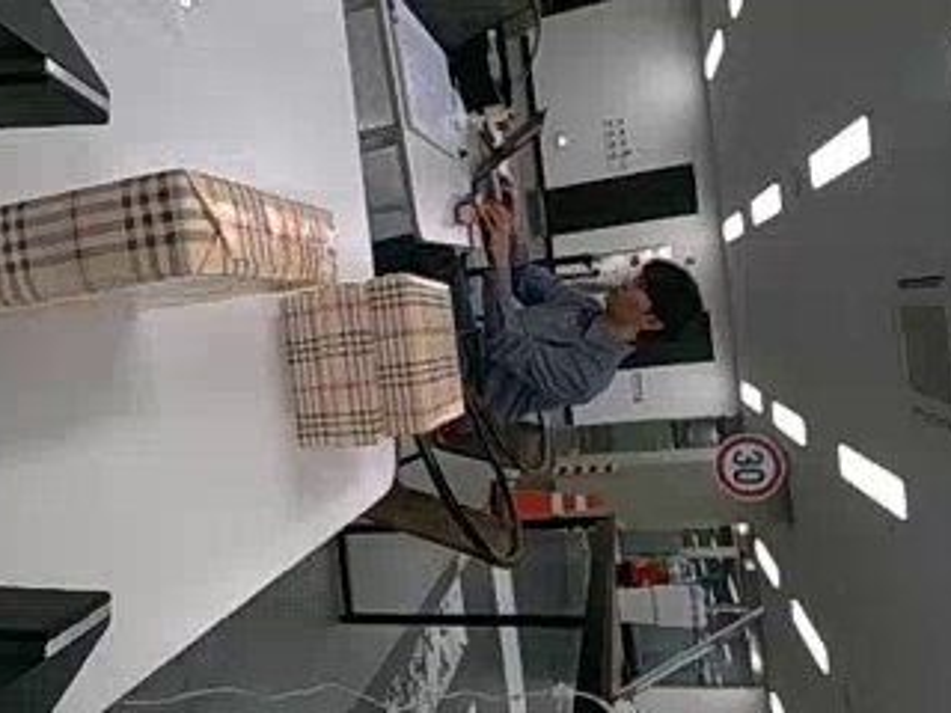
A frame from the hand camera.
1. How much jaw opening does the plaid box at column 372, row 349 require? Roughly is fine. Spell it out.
Twelve centimetres.
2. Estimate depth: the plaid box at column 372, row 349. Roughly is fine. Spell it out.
Forty-two centimetres.
